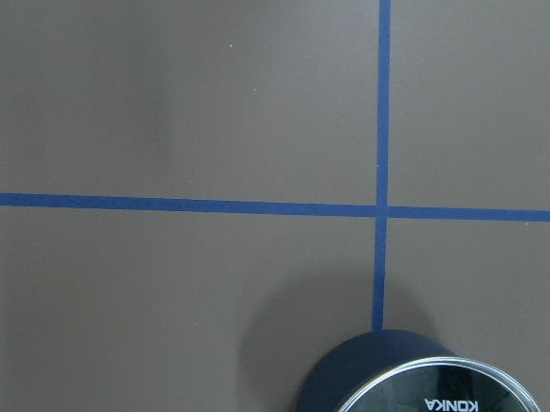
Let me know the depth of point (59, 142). ~34.3 cm
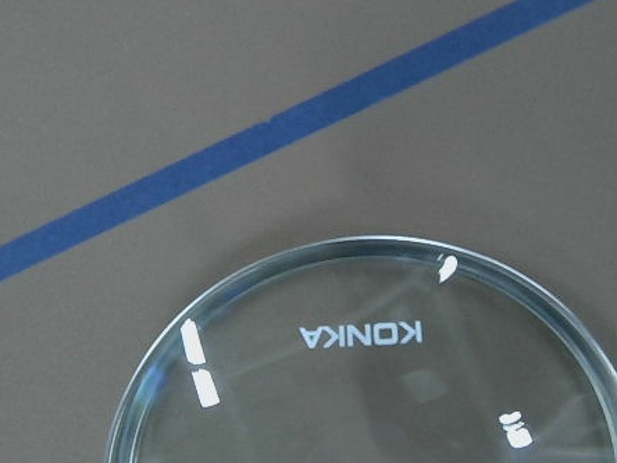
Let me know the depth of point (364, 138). ~21.1 cm
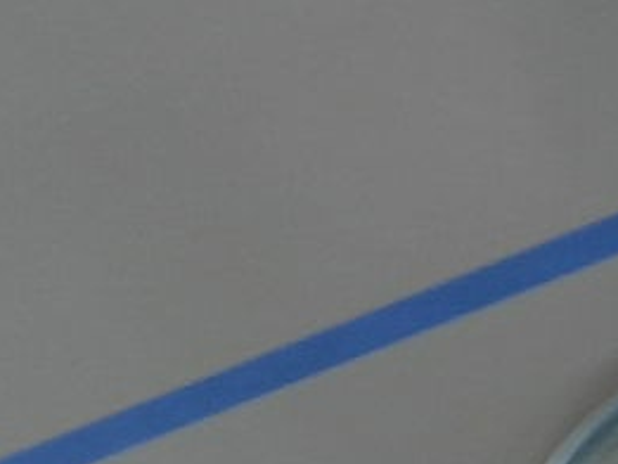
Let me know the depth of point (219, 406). ~30.6 cm
